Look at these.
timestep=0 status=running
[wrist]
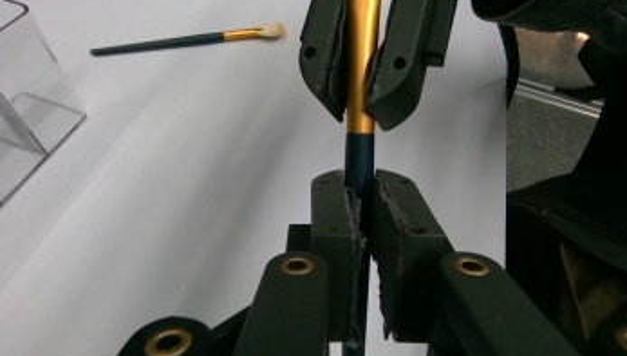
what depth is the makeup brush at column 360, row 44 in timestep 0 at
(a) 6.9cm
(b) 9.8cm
b
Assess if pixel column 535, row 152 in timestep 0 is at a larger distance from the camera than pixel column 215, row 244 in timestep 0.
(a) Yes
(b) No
a
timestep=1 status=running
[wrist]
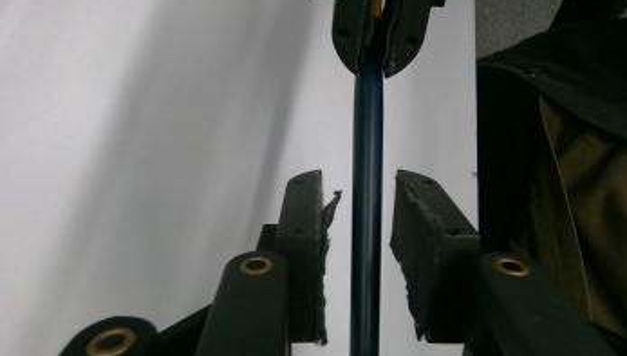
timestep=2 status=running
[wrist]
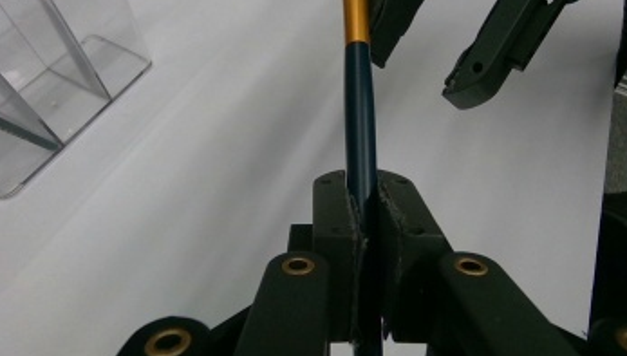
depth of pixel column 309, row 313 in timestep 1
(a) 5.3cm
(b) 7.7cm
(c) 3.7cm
b
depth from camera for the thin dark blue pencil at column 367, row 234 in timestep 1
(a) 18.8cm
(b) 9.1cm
b
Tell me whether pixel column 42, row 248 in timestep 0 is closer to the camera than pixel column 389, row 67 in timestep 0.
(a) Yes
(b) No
b
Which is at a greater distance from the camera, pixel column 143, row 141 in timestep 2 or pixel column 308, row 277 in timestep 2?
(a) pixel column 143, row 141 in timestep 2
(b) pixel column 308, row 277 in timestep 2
a
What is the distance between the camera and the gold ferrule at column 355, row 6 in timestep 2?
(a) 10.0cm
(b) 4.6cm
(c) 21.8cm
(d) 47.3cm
a
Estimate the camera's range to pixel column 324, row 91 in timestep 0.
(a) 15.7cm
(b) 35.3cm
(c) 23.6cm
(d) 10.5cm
d
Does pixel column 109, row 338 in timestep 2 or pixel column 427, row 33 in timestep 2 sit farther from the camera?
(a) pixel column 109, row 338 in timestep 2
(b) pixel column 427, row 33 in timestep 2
b
